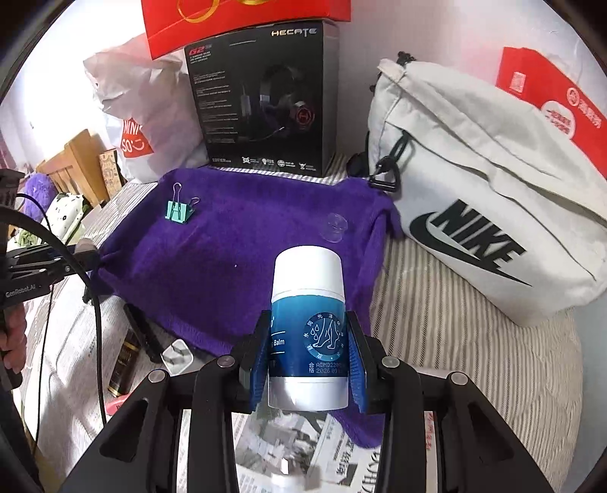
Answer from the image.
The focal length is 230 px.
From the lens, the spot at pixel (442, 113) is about 157 millimeters away.
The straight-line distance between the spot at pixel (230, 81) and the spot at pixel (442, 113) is 270 millimeters.
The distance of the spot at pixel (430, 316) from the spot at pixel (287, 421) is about 162 millimeters.
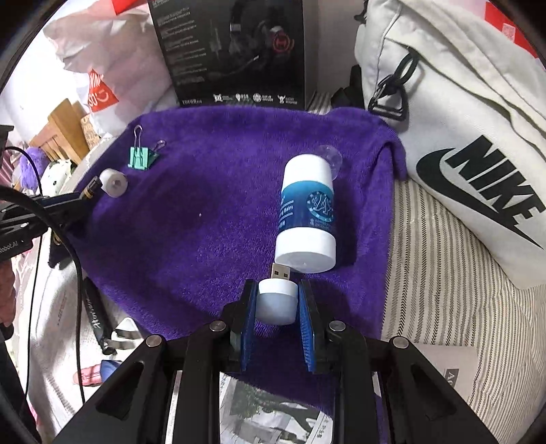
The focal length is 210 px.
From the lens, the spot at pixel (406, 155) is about 150 millimeters away.
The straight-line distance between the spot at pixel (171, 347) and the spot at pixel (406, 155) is 209 millimeters.
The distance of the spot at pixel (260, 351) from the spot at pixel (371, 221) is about 105 millimeters.
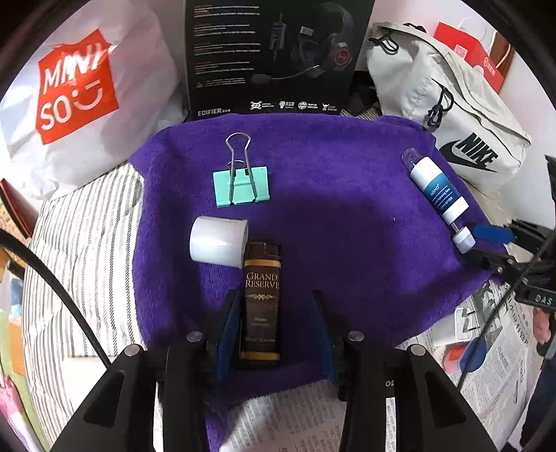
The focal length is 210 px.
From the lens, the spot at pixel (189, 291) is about 118 millimeters away.
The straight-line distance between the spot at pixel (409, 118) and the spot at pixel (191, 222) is 308 millimeters.
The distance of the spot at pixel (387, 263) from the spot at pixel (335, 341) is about 103 millimeters.
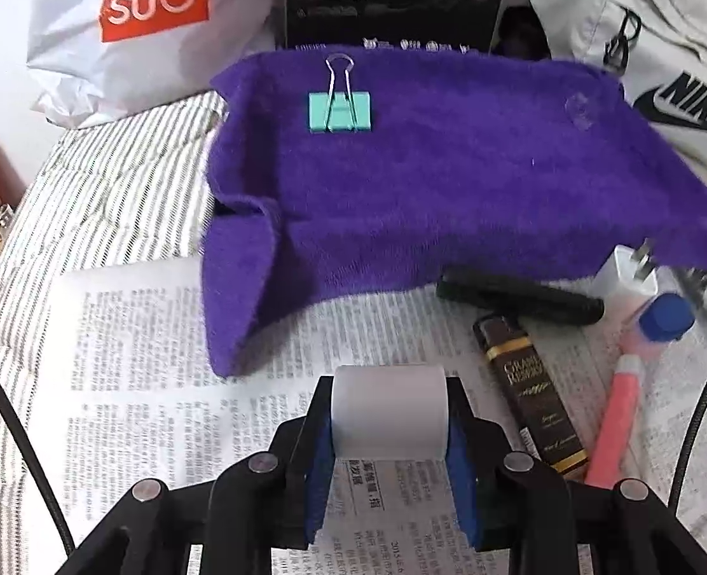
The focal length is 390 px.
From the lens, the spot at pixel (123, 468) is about 125 millimeters away.
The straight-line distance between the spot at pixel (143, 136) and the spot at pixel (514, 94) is 313 millimeters.
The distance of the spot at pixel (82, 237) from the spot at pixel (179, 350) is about 118 millimeters.
